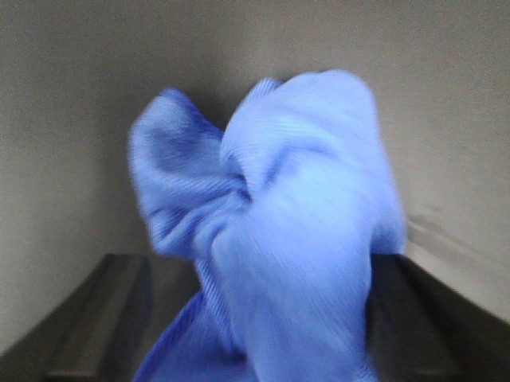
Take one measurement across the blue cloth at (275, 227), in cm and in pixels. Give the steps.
Actual size ~ 8.4 cm
Edge pixels: (149, 231), (404, 224)
Apparent size = sqrt((404 - 149)**2 + (231 - 224)**2) = 255 px
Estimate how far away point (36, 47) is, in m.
0.170
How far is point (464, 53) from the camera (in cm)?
17.5
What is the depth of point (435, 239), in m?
0.174
